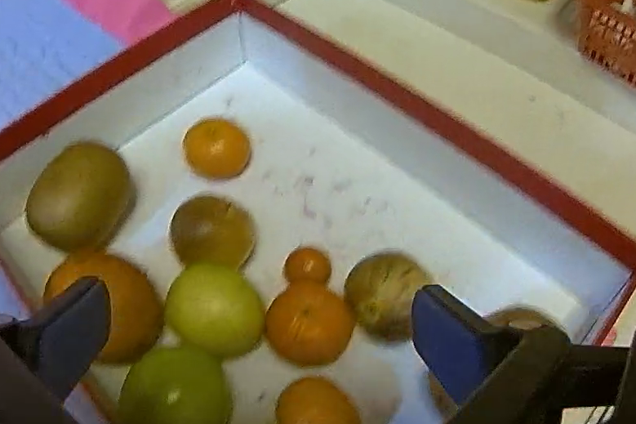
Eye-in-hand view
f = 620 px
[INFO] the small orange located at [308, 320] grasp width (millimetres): 42
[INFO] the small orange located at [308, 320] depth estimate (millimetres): 280
